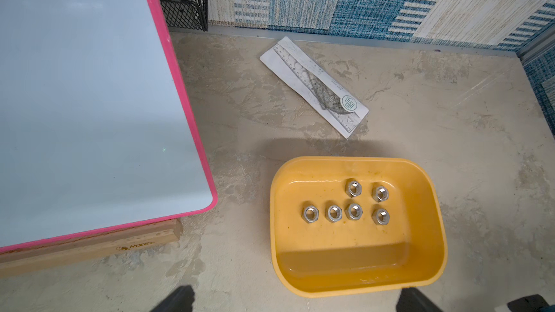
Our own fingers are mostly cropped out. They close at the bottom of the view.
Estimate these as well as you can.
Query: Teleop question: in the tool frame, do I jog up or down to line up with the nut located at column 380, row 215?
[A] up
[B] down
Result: [B]
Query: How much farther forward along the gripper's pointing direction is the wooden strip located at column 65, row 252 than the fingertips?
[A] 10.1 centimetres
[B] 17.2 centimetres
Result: [A]
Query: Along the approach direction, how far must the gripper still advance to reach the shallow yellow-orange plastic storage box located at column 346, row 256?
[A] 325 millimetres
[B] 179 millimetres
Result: [B]
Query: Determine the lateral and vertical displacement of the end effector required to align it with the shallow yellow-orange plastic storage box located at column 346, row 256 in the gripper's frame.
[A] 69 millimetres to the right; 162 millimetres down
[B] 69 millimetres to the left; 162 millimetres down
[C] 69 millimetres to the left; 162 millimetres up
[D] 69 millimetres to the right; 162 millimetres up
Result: [A]
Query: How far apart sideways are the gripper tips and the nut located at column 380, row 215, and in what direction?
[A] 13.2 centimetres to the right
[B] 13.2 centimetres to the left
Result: [A]
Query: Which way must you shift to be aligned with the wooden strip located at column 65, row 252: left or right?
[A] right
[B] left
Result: [B]
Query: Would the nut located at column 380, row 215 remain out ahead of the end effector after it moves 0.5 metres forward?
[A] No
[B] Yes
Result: [A]
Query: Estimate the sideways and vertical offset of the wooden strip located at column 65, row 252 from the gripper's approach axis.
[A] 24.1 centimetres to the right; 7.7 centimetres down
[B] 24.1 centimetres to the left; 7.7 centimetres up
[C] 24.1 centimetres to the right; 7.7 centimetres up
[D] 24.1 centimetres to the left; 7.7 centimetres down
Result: [D]
